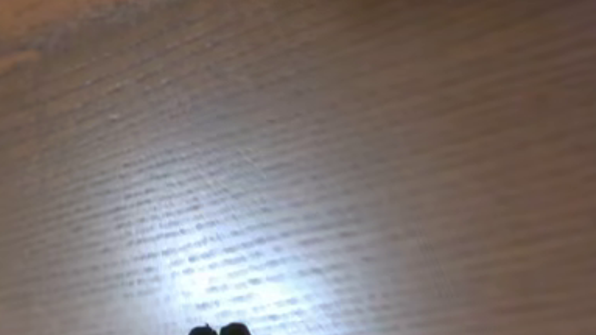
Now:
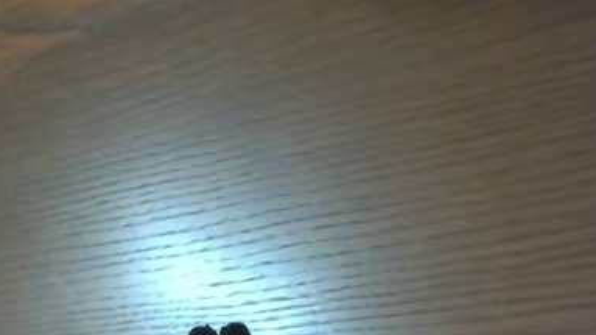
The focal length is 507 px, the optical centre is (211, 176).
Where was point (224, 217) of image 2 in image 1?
[205, 236]
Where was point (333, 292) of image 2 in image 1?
[327, 308]
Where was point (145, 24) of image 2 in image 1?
[101, 39]
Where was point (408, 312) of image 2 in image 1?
[408, 325]
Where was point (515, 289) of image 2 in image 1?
[522, 295]
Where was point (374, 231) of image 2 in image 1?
[365, 243]
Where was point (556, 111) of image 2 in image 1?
[555, 103]
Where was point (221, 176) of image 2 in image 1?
[198, 195]
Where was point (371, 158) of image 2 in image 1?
[355, 166]
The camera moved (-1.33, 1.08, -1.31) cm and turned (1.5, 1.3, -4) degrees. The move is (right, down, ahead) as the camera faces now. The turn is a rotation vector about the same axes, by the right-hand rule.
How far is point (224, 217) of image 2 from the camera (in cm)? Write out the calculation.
In image 1: (205, 236)
Lens distortion: small
Corrected for the turn = (205, 236) rotated by (-1.5, -1.3, 4) degrees = (189, 249)
Shift in x = 189 - 224 = -35 px
Pixels from centre = 189 - 211 = -22 px
Depth = (focal length * move right - pixels from centre * move ahead) / shift = (507 * (-1.33) - (-22) * (-1.31)) / (-35) = (-674.31 - 28.82) / (-35) = -703.13 / (-35) = 20.1 cm
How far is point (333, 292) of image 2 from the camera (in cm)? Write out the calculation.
In image 1: (327, 308)
Lens distortion: small
Corrected for the turn = (327, 308) rotated by (-1.5, -1.3, 4) degrees = (306, 329)
Shift in y = 329 - 292 = 37 px
Pixels from centre = 329 - 176 = 153 px
Depth = (focal length * move down - pixels from centre * move ahead) / shift = (507 * 1.08 - 153 * (-1.31)) / 37 = (547.56 - (-200.43)) / 37 = 747.99 / 37 = 20.2 cm
